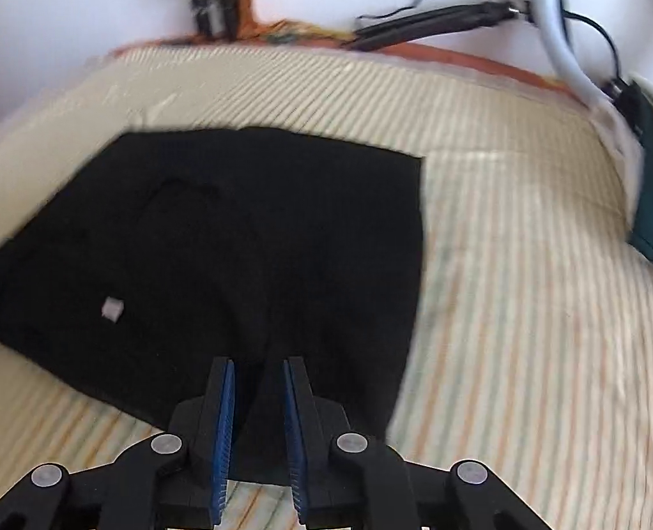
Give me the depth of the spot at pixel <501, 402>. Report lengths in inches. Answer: 6.2 in
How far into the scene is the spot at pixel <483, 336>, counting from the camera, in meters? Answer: 0.179 m
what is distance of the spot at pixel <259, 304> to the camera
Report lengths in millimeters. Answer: 177 mm
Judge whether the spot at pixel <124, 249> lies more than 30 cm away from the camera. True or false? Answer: false
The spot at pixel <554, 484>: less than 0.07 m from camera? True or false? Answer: false
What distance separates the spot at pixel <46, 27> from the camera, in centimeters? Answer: 57.7 cm
